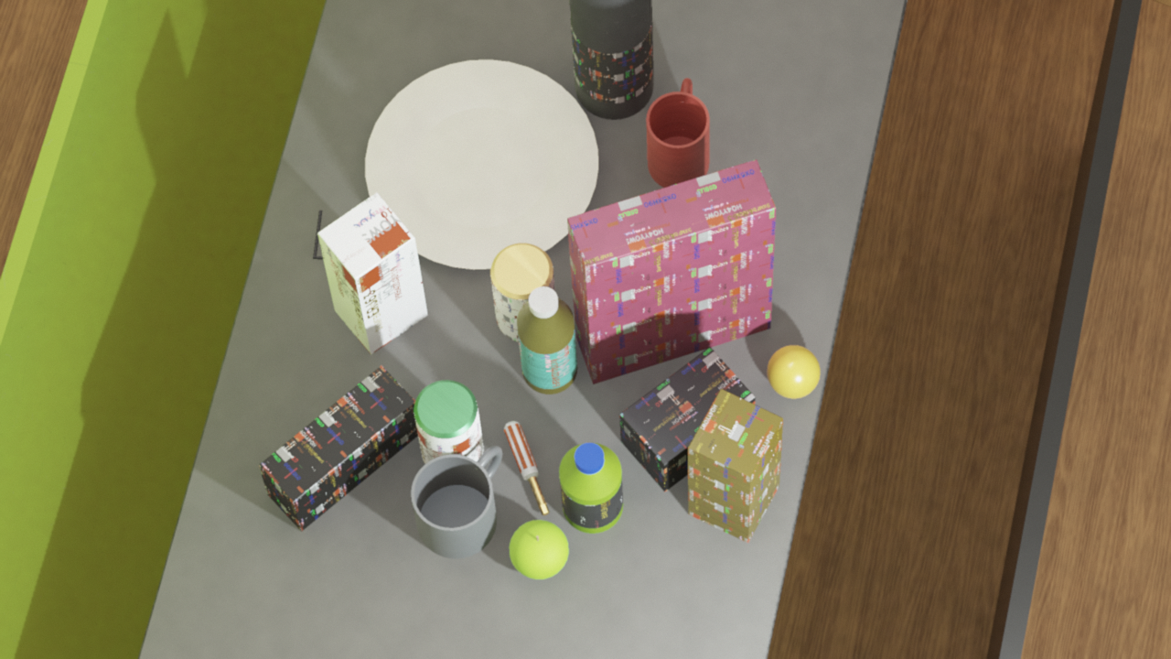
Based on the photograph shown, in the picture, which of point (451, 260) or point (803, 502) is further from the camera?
point (803, 502)

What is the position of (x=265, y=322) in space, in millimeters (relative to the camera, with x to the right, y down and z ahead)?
(-347, -7, 3981)

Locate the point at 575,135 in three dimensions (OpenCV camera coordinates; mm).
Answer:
(-11, -214, 4049)

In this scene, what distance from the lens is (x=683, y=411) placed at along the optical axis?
3.84 meters

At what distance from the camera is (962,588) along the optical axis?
15.273 feet

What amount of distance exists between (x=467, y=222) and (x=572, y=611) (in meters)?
0.47

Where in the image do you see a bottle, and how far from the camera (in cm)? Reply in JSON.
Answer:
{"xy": [591, 488], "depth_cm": 377.6}

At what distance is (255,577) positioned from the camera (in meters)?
3.86

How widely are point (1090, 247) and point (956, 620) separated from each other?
3.527 ft

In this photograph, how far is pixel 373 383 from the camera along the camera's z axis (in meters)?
3.85

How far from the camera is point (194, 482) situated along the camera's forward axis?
12.822ft

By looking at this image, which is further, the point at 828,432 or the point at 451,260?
the point at 828,432

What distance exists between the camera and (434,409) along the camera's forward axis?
3802mm

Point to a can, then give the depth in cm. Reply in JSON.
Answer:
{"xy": [447, 421], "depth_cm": 379.6}

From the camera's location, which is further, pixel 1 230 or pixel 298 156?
pixel 1 230

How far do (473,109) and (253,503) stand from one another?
0.52 m

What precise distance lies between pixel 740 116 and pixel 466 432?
0.53 m

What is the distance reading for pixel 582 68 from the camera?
3989 mm

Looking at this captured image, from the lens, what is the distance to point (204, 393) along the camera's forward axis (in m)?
4.60
